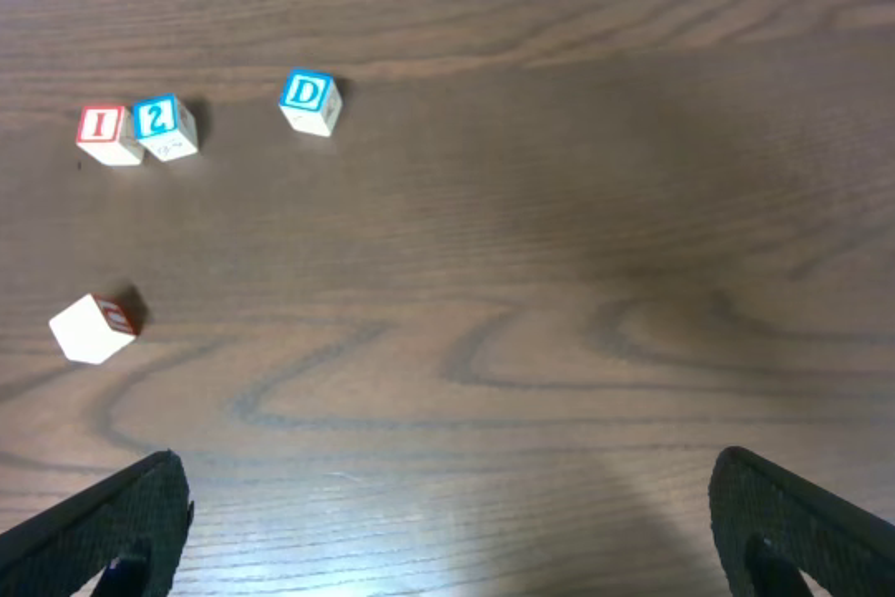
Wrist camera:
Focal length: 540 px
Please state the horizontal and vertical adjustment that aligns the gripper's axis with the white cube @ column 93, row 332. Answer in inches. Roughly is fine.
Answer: It's 9 inches to the left and 4 inches down in the gripper's frame.
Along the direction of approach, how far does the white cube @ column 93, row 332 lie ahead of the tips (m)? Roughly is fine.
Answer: Estimated 0.22 metres.
